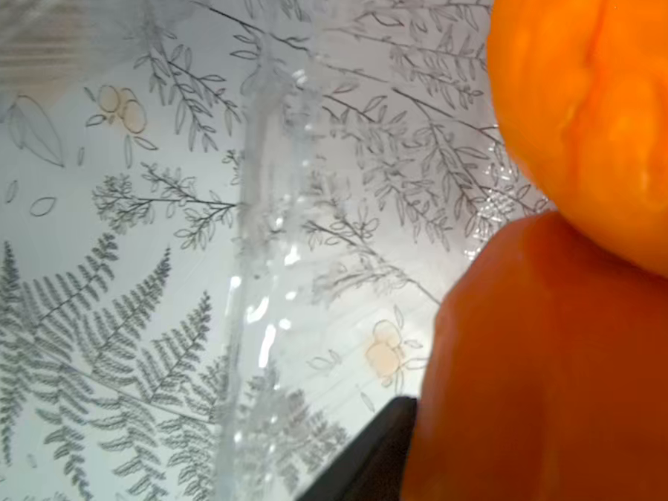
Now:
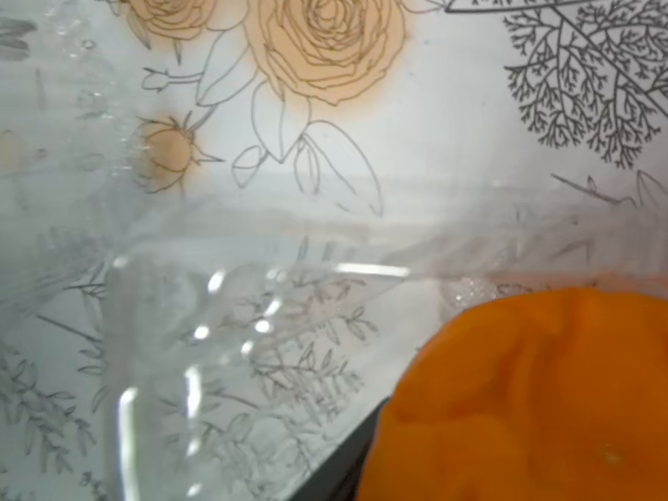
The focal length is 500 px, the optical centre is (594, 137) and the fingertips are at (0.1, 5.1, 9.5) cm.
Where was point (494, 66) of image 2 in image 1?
out of view
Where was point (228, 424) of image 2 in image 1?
[365, 105]
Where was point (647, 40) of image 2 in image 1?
out of view
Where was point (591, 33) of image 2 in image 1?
out of view
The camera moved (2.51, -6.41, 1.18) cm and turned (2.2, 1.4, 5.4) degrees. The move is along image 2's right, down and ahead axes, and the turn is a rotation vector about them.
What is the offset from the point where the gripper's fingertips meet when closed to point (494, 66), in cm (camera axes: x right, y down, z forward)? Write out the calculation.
Same point in image 1: out of view, so can't triangulate
Estimated depth ≈ 10.9 cm
Right of the camera = (x − centre x) × depth / focal length = (494 − 594) × 10.9 / 500 = -2.2 cm
Down from the camera = (y − centre y) × depth / focal length = (66 − 137) × 10.9 / 500 = -1.5 cm
Offset = (right, down, depth) − fingertips = (-2.2, -1.5, 10.9) − (0.1, 5.1, 9.5) = (-2.3, -6.6, 1.4) cm
Between the fingers? no
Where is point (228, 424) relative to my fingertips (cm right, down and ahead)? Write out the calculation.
Same point in image 1: (365, 105)
Lens distortion: small, but non-square pixels can throw off triangulation
Estimated depth ≈ 12.5 cm
Right of the camera ≈ -9.2 cm
Down from the camera ≈ 6.7 cm
Offset = (right, down, depth) − fingertips = (-9.2, 6.7, 12.5) − (0.1, 5.1, 9.5) = (-9.3, 1.6, 3.0) cm
Between the fingers? no
